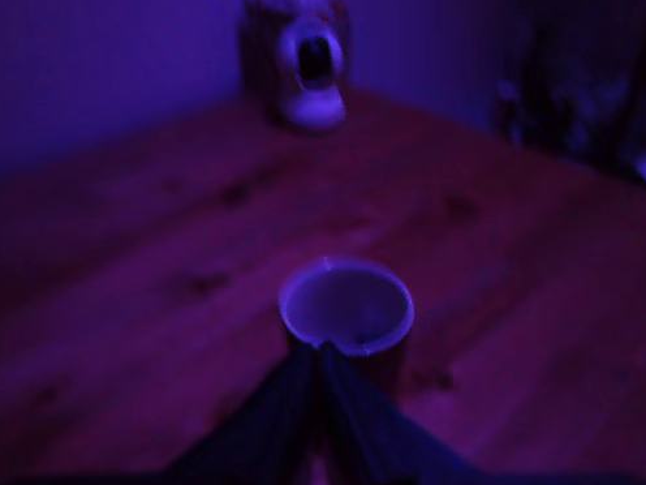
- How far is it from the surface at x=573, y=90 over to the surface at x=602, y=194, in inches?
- ~38.8 in
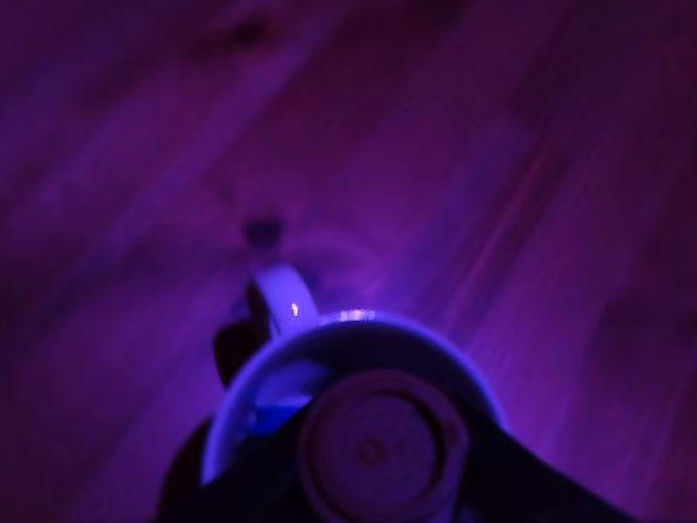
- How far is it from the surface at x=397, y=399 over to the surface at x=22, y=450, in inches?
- ~6.5 in
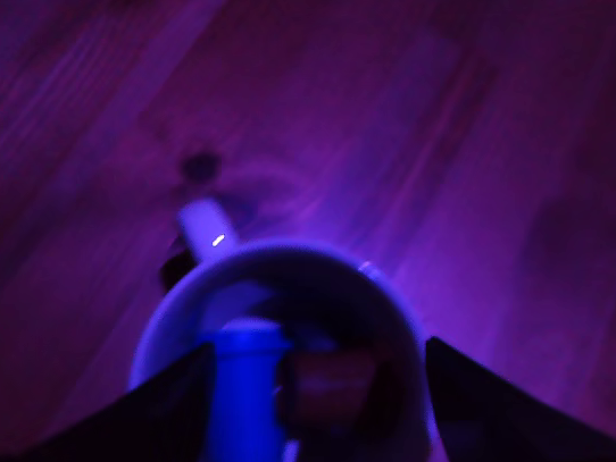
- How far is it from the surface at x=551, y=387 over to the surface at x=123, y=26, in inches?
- ~10.3 in
